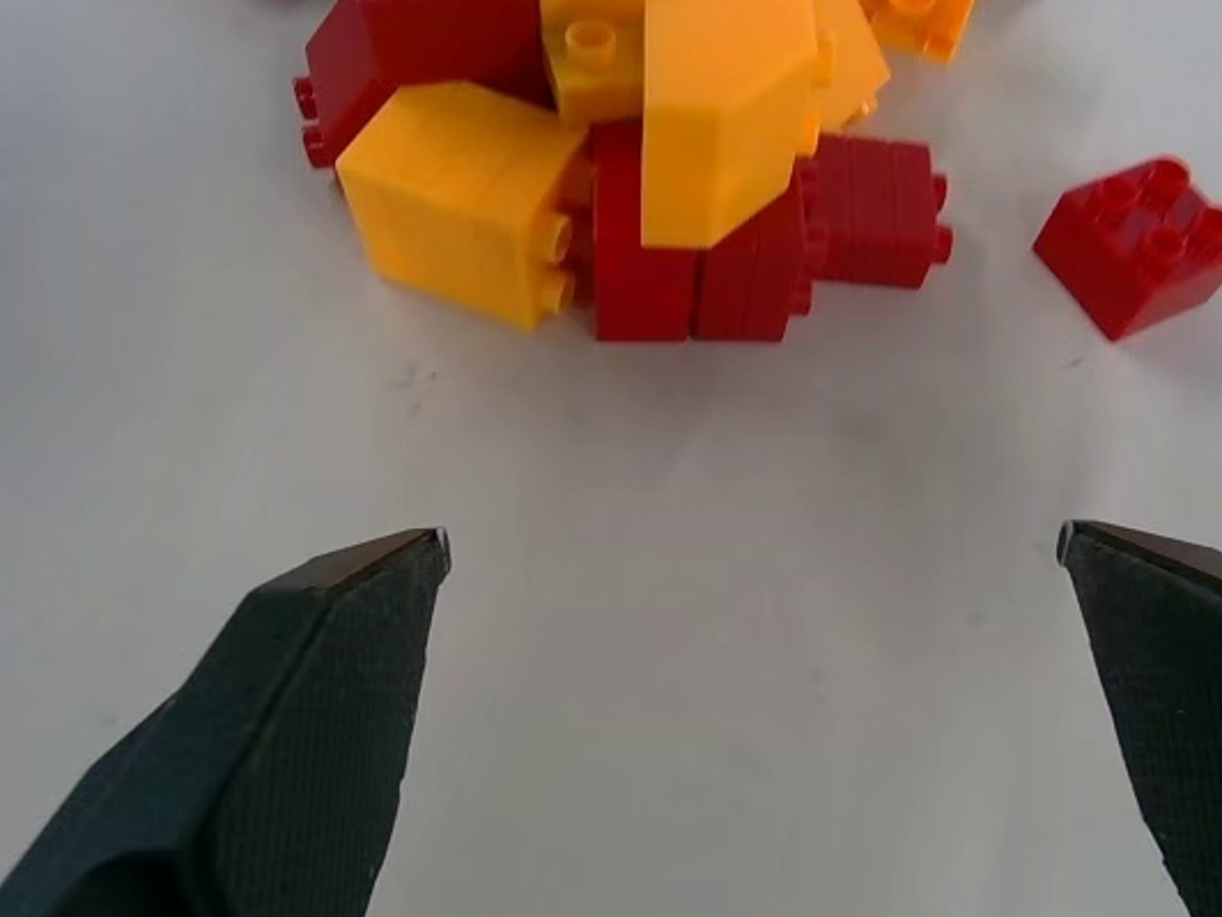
| depth at the lone red brick (m) | 0.187 |
| the lone red brick span across (m) | 0.034 |
